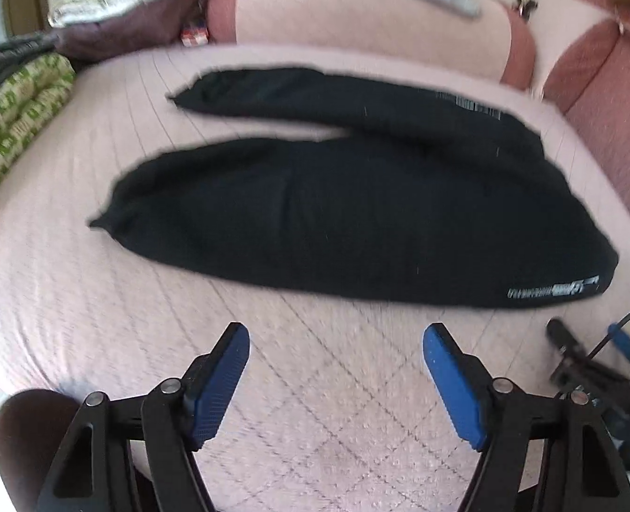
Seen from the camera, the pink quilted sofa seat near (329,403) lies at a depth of 15.1 cm.
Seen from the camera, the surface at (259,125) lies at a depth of 29.2 cm.
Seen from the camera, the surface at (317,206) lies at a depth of 21.6 cm.
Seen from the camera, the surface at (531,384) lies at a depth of 15.2 cm.
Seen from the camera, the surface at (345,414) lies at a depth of 14.8 cm.
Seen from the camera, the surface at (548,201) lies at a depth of 22.7 cm.
